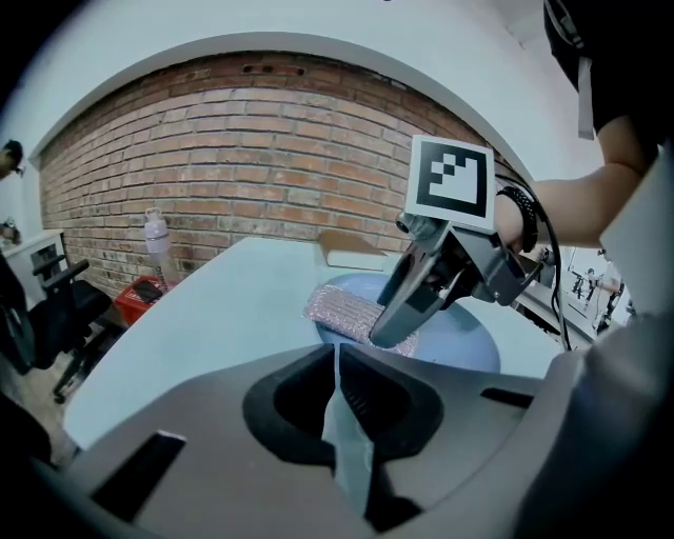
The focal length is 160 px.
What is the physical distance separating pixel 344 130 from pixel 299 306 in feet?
1.93

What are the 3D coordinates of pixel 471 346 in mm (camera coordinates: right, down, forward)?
(184, 110, 164)

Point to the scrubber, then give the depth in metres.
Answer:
(343,310), 0.161 metres

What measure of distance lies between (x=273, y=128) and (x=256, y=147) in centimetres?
8.5

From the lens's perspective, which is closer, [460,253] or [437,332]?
[460,253]

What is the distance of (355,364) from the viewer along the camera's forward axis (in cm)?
8.3

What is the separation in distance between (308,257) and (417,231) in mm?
329

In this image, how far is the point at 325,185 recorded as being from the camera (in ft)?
1.69

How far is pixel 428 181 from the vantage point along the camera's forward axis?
0.10 meters

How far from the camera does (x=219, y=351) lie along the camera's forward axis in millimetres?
126

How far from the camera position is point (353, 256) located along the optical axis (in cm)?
39.6

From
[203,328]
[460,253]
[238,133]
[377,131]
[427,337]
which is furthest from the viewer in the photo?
[377,131]

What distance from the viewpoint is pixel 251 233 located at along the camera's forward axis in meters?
0.52

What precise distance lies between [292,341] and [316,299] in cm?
5.6

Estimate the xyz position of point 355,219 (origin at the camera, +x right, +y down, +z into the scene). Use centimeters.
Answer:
(7.3, -17.9, 58.4)

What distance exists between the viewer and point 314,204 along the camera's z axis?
534 mm

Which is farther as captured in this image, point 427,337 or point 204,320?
point 427,337

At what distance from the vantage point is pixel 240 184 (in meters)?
0.45
